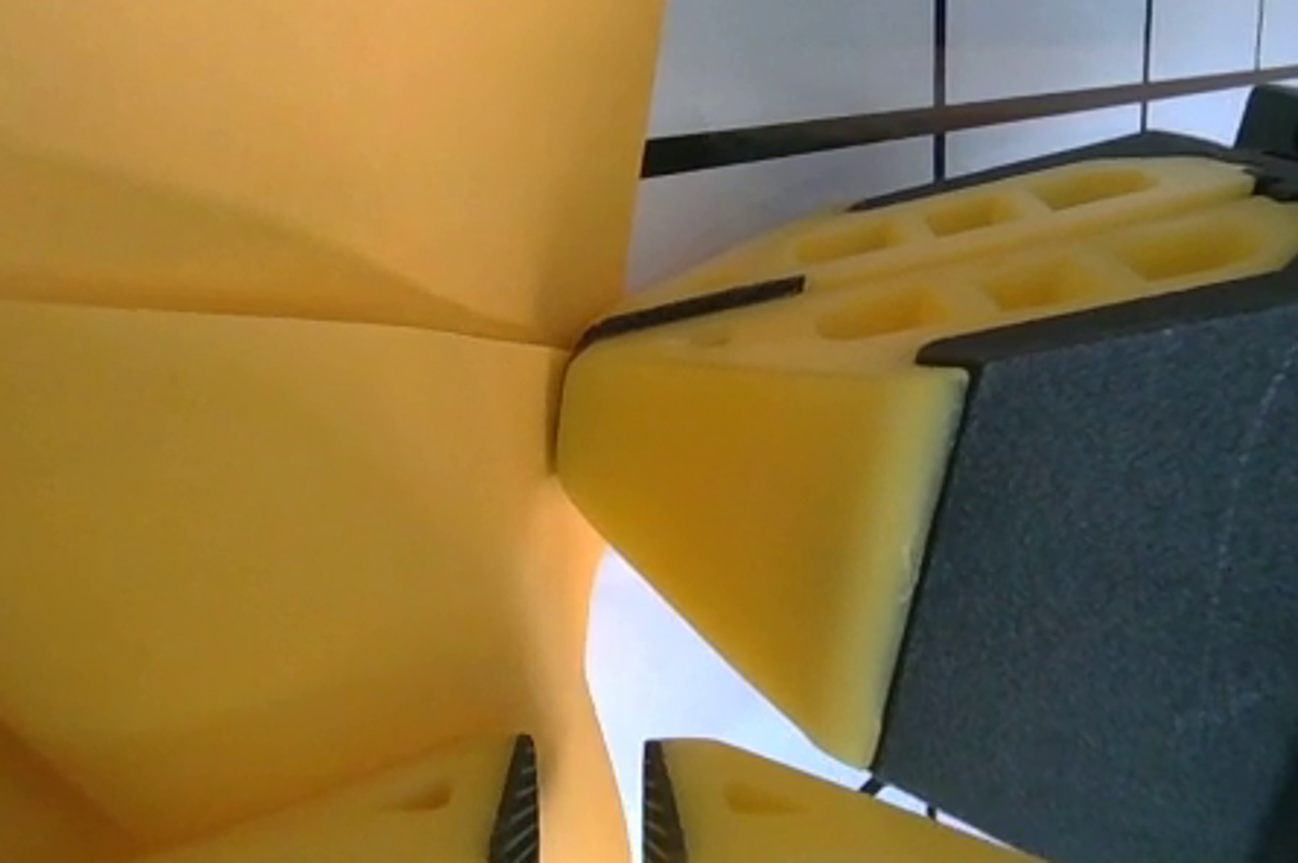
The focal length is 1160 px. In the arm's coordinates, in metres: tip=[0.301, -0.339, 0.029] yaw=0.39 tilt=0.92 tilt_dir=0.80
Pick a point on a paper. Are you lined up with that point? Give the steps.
Paper: pixel (173, 100)
Where the gripper would land if it went straight down: (463, 735)
Error right in the image ≈ -0.024 m
Error up in the image ≈ 0.054 m
Image right, in the arm's axes = (cos(yaw), sin(yaw)) = (cos(0.39), sin(0.39)) = (0.925, 0.380)
Image up, in the arm's axes = (-sin(yaw), cos(yaw)) = (-0.380, 0.925)
Move = error right × image right + error up × image up = -0.024 × (0.925, 0.380) + 0.054 × (-0.380, 0.925) = (-0.043, 0.041) m
New position = tip + move = (0.301, -0.339) + (-0.043, 0.041) = (0.258, -0.298) m
Length of the move = √((-0.043)² + 0.041²) = 0.059 m
Lined up (within 0.02 m)? 0.059 ≥ 0.02, so no
